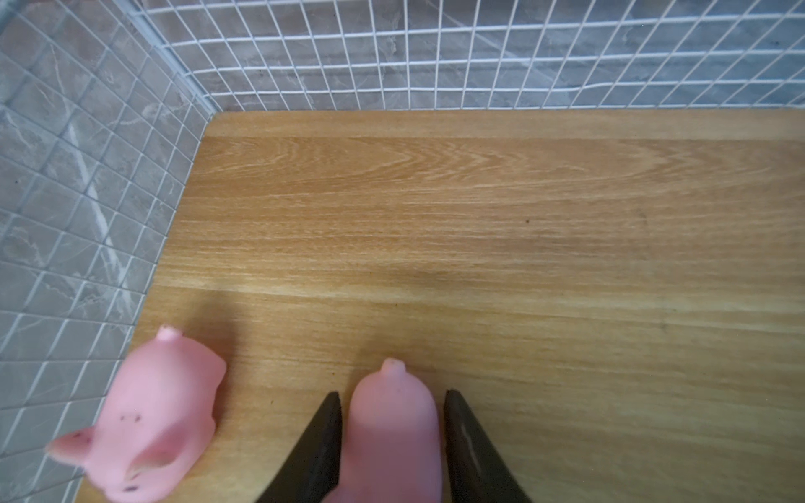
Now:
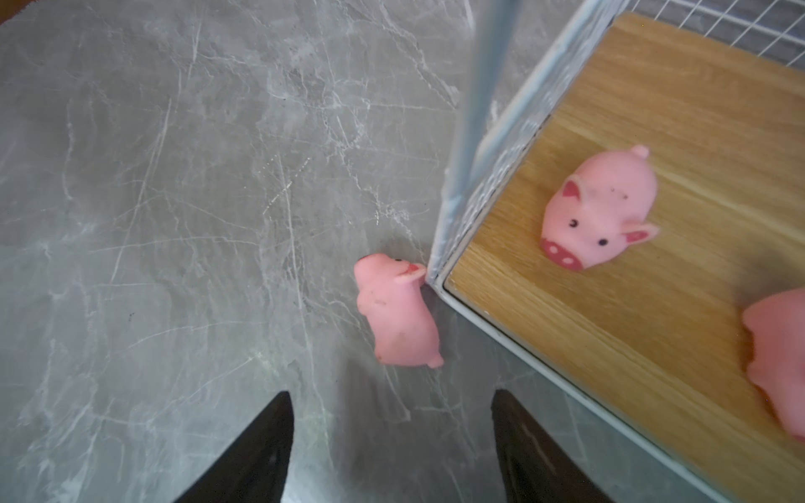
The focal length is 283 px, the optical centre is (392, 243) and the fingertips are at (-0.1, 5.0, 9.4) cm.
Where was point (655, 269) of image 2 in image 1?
[271, 420]
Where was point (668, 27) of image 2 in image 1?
[255, 114]
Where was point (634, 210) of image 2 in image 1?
[147, 436]
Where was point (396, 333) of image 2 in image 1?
out of view
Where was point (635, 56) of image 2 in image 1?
[229, 162]
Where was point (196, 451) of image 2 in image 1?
out of view
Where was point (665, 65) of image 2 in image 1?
[257, 159]
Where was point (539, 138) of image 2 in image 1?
[142, 314]
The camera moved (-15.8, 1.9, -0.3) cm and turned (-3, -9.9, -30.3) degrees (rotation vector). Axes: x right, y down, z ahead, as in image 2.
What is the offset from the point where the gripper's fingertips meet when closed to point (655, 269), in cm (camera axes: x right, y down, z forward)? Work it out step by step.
In image 1: (271, 420)
Lens distortion: small
Corrected for the turn = (271, 420) rotated by (3, 9.9, 30.3) degrees = (265, 324)
Parallax in x = 265 - 655 = -390 px
Pixels from centre = 265 - 392 = -127 px
Depth = (focal length * move right - pixels from centre * move ahead) / parallax = (283 * (-15.8) - (-127) * (-0.3)) / (-390) = (-4471.4 - 38.1) / (-390) = -4509.5 / (-390) = 11.6 cm
Right of the camera = (x - centre x) * depth / focal length = (655 - 392) * 11.6 / 283 = 10.8 cm
Down from the camera = (y - centre y) * depth / focal length = (269 - 243) * 11.6 / 283 = 1.1 cm
Offset = (right, down, depth) - fingertips = (10.8, 1.1, 11.6) - (-0.1, 5.0, 9.4) = (10.9, -3.9, 2.2) cm
Between the fingers? no
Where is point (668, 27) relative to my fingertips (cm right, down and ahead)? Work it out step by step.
In image 1: (255, 114)
Lens distortion: small
Corrected for the turn = (255, 114) rotated by (3, 9.9, 30.3) degrees = (390, 63)
Parallax in x = 390 - 668 = -278 px
Pixels from centre = 390 - 392 = -2 px
Depth = (focal length * move right - pixels from centre * move ahead) / parallax = (283 * (-15.8) - (-2) * (-0.3)) / (-278) = (-4471.4 - 0.6) / (-278) = -4472 / (-278) = 16.1 cm
Right of the camera ≈ 15.7 cm
Down from the camera ≈ -11.5 cm
Offset = (right, down, depth) - fingertips = (15.7, -11.5, 16.1) - (-0.1, 5.0, 9.4) = (15.8, -16.5, 6.7) cm
Between the fingers? no
